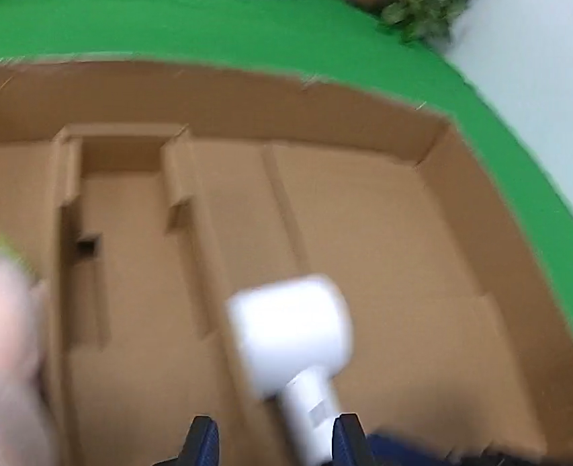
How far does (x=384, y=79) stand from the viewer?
0.601 m

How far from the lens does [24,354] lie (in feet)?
0.385

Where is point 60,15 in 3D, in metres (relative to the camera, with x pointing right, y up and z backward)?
(-0.315, 0.336, -0.476)

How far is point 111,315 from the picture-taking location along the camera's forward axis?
18.4 cm

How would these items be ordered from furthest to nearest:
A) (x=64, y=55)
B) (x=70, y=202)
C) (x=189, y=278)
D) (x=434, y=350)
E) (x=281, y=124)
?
(x=64, y=55) → (x=281, y=124) → (x=434, y=350) → (x=189, y=278) → (x=70, y=202)

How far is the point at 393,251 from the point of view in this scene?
0.326m

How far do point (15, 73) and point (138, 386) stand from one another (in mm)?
234

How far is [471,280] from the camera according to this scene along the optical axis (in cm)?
34.1

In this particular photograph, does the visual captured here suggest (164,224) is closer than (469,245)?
Yes

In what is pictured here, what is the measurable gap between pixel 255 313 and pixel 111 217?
0.333ft

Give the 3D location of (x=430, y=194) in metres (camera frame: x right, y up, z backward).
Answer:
(0.143, 0.043, -0.398)

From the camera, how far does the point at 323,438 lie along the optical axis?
17.4 centimetres

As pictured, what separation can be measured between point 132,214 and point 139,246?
0.90 inches

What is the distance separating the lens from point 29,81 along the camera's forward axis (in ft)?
0.787

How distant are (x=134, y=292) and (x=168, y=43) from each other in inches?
15.52

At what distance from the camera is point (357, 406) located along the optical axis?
229mm

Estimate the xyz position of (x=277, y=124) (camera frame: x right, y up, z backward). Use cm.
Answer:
(-0.7, 9.2, -34.1)

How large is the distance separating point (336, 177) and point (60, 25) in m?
0.438

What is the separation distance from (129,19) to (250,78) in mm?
335

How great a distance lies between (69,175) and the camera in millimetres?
194

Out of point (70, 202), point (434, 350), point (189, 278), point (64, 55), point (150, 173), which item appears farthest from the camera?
point (64, 55)

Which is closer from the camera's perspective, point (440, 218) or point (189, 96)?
point (189, 96)
